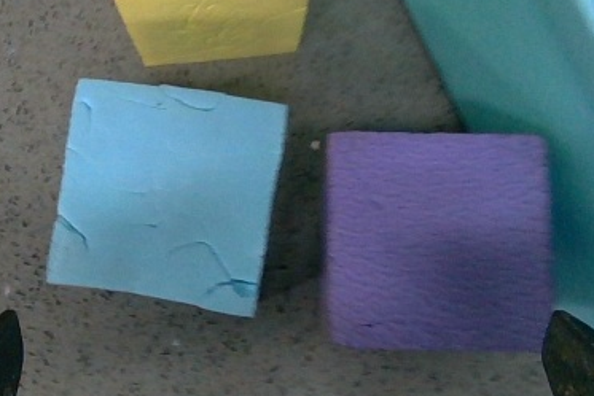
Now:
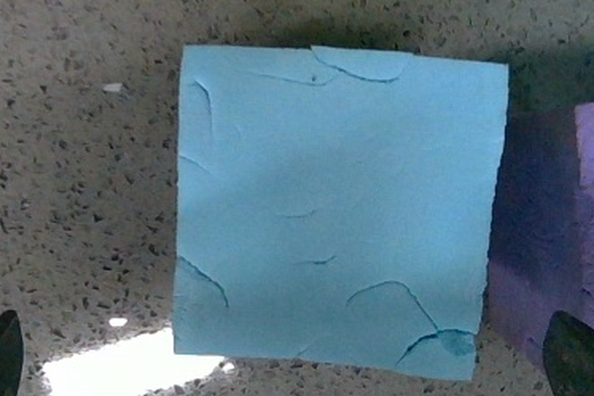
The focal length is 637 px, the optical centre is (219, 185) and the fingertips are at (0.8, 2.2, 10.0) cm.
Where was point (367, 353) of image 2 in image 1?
[179, 290]
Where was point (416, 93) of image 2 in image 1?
[225, 118]
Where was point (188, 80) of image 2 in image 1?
[79, 100]
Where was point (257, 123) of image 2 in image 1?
[120, 129]
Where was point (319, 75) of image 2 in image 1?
[163, 103]
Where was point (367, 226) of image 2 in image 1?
[186, 203]
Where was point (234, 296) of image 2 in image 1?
[93, 244]
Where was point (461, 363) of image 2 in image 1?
[244, 303]
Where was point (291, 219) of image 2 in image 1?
[136, 195]
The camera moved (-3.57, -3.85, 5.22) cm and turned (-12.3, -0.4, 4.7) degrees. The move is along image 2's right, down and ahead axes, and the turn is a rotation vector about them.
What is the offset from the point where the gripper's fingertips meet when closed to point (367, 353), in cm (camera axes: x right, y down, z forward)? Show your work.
In image 1: (179, 290)
Lens distortion: small
With the camera's turn undone = (179, 290) rotated by (12.3, 0.4, -4.7) degrees = (187, 155)
Shift in y = 155 - 353 = -198 px
Pixels from centre = 155 - 185 = -30 px
Depth = (focal length * move down - pixels from centre * move ahead) / shift = (637 * (-3.85) - (-30) * 5.22) / (-198) = (-2452.45 - (-156.6)) / (-198) = -2295.85 / (-198) = 11.6 cm
Right of the camera = (x - centre x) * depth / focal length = (367 - 219) * 11.6 / 637 = 2.7 cm
Down from the camera = (y - centre y) * depth / focal length = (353 - 185) * 11.6 / 637 = 3.1 cm
From the fingertips = (right, down, depth) - fingertips = (2.7, 3.1, 11.6) - (0.8, 2.2, 10.0) = (1.9, 0.9, 1.6) cm
Would closing now pinch that exact spot? maybe
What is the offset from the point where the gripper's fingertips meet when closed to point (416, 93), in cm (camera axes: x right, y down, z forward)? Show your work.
In image 1: (225, 118)
Lens distortion: small
With the camera's turn undone = (225, 118) rotated by (12.3, 0.4, -4.7) degrees = (218, -26)
Shift in x = 218 - 416 = -198 px
Pixels from centre = 218 - 219 = -1 px
Depth = (focal length * move right - pixels from centre * move ahead) / shift = (637 * (-3.57) - (-1) * 5.22) / (-198) = (-2274.09 - (-5.22)) / (-198) = -2268.87 / (-198) = 11.5 cm
Right of the camera = (x - centre x) * depth / focal length = (416 - 219) * 11.5 / 637 = 3.6 cm
Down from the camera = (y - centre y) * depth / focal length = (93 - 185) * 11.5 / 637 = -1.7 cm
From the fingertips = (right, down, depth) - fingertips = (3.6, -1.7, 11.5) - (0.8, 2.2, 10.0) = (2.8, -3.9, 1.5) cm
Would closing now pinch that exact spot? no
